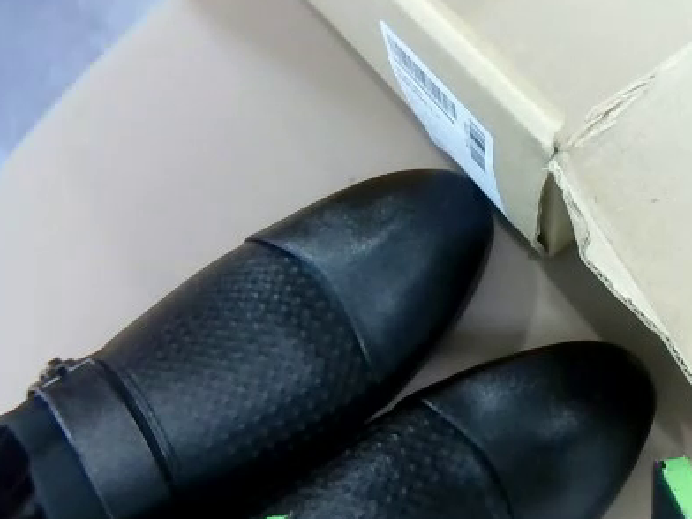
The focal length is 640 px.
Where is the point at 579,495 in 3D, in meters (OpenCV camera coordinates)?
(0.078, 0.079, 0.193)

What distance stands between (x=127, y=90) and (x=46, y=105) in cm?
137.2

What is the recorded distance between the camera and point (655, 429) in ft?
0.713

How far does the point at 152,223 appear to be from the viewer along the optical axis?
0.296 meters

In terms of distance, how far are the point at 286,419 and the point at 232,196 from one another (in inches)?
4.65

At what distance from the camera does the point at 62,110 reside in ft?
1.086

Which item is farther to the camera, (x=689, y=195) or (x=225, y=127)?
(x=225, y=127)

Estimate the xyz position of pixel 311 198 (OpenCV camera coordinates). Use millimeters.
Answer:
(-15, -26, 275)

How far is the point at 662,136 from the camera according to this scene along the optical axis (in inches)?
5.26

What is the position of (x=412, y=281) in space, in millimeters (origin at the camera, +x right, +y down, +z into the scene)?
(23, 8, 222)

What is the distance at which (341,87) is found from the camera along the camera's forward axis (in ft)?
0.929

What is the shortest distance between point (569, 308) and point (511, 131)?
0.372 feet

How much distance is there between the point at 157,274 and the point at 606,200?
0.214 metres

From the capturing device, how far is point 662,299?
14.2cm

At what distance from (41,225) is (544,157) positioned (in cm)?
27.6

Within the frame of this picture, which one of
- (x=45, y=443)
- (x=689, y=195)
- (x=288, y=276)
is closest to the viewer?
(x=689, y=195)

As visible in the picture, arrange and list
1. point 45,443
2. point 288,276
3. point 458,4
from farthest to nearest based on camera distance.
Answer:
1. point 458,4
2. point 288,276
3. point 45,443

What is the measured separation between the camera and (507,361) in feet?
0.709

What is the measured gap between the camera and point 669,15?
0.248 meters

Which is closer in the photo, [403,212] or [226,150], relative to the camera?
[403,212]

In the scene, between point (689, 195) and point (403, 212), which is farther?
point (403, 212)

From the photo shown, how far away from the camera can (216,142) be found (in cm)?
29.5

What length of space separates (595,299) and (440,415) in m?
0.081
